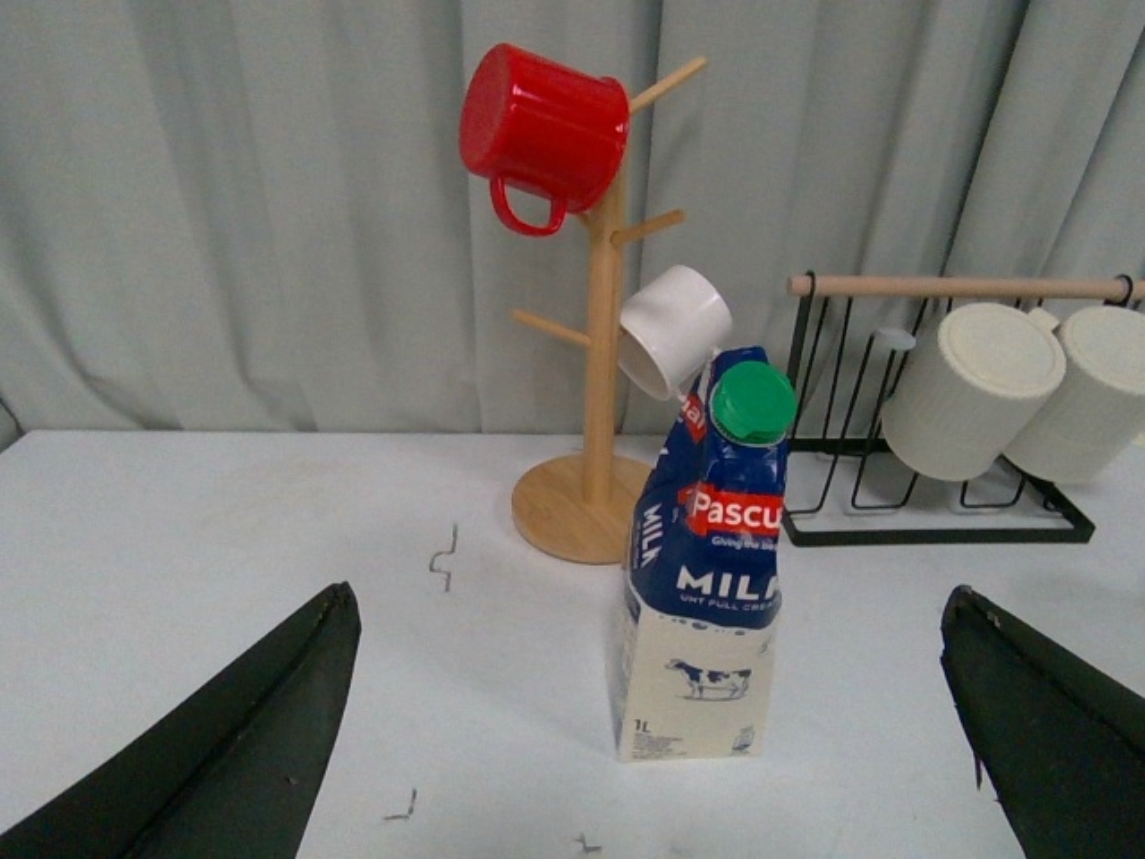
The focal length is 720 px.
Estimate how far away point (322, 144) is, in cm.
47.3
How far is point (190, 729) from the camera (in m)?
0.070
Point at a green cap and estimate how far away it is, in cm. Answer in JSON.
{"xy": [754, 398], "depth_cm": 26.6}
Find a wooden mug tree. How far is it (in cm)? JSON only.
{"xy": [575, 501], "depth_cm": 52.7}
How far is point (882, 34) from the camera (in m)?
0.456
